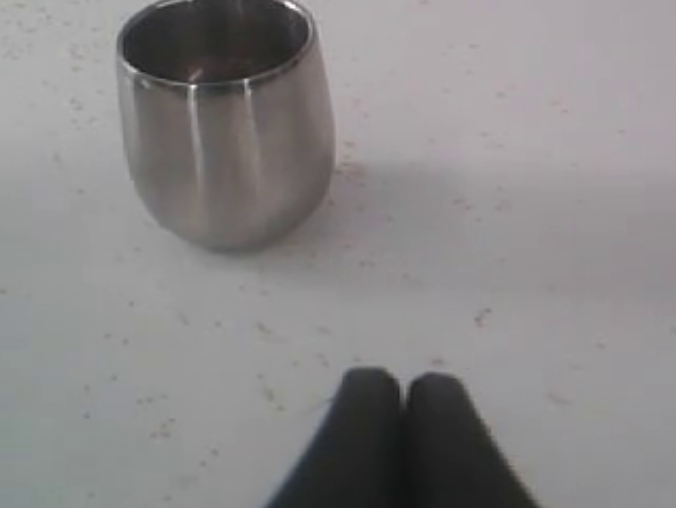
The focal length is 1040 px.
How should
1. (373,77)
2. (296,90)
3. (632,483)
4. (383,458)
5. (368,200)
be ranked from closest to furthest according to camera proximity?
(383,458) → (632,483) → (296,90) → (368,200) → (373,77)

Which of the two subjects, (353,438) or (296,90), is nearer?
(353,438)

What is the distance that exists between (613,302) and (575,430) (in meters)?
0.059

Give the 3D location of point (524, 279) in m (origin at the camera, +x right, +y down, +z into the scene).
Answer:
(0.067, 0.009, 0.374)

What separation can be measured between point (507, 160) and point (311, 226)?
8.8cm

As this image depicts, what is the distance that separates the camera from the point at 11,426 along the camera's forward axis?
34.3 centimetres

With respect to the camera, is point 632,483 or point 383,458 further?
point 632,483

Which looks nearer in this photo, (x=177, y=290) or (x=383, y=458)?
(x=383, y=458)

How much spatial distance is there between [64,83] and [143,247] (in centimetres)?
13.0

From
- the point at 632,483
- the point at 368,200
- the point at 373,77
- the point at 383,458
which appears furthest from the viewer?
the point at 373,77

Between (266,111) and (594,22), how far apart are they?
225 mm

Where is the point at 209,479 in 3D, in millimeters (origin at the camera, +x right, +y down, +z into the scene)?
(-38, 66, 322)

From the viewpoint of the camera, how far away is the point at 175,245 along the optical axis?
402 mm

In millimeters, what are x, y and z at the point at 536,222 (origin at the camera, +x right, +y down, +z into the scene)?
(76, -12, 397)

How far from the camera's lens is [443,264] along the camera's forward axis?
15.09 inches

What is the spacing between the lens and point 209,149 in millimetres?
358

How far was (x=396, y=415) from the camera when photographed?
109 mm

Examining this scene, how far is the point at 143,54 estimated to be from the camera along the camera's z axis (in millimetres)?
379

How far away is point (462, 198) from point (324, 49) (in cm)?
13.4

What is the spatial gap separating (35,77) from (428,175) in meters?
0.201

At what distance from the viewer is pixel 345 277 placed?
0.382 metres

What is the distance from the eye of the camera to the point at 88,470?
328 millimetres

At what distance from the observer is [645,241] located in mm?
384
